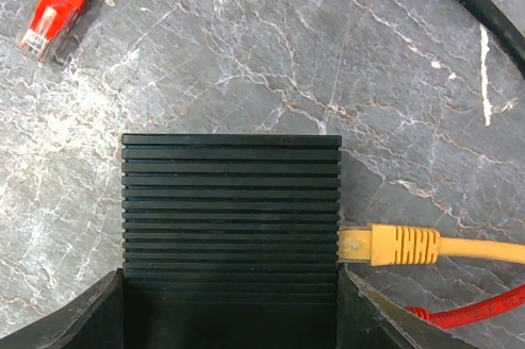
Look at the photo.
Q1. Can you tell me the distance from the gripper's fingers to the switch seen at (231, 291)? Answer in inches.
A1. 0.4 in

